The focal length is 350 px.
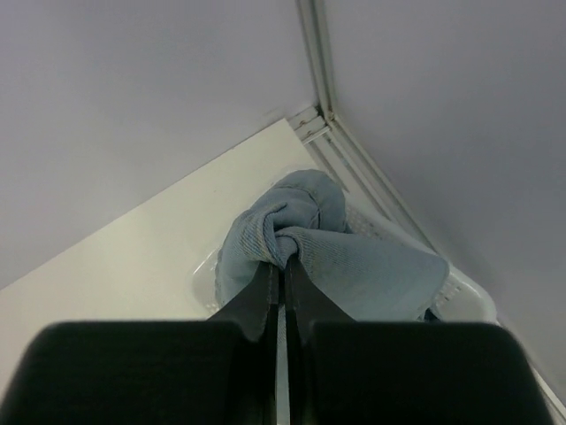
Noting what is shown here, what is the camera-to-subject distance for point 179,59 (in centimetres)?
48.2

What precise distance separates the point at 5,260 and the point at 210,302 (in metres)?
0.439

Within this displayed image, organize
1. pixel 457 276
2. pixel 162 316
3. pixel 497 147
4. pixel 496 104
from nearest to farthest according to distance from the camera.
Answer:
pixel 496 104
pixel 497 147
pixel 457 276
pixel 162 316

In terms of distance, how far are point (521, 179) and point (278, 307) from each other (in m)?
0.292

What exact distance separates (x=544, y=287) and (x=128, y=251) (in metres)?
0.648

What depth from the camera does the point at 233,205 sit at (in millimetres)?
648

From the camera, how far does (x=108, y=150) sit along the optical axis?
54.8 centimetres

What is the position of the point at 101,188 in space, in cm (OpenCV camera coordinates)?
(-32.7, -5.0, 60.7)

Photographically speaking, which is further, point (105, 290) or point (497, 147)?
point (105, 290)

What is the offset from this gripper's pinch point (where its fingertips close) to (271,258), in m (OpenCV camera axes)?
(-0.004, -0.004, -0.024)

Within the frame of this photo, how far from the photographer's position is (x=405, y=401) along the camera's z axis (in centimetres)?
3.0

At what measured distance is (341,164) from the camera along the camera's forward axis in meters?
0.658

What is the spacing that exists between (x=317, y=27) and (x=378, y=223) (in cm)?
31.2

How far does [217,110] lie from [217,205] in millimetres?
174

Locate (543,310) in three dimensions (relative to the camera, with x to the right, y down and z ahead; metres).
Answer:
(0.282, 0.103, 0.376)

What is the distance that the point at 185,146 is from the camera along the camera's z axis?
2.053 ft

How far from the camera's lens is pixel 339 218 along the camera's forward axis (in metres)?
0.173

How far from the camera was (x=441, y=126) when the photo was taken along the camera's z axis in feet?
1.208

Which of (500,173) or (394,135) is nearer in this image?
(500,173)

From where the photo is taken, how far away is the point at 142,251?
65.6 centimetres

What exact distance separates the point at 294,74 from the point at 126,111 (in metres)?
0.287

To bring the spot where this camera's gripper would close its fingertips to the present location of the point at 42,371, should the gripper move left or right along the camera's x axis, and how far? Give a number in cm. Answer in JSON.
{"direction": "left", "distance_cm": 2.1}

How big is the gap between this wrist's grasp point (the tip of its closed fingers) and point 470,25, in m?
0.236

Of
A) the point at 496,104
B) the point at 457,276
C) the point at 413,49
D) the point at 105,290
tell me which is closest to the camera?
the point at 496,104

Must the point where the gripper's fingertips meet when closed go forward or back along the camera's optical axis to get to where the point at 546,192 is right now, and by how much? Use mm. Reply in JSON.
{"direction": "forward", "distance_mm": 126}

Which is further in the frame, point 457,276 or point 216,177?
point 216,177

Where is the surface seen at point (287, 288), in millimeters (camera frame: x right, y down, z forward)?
(0, 22, 104)
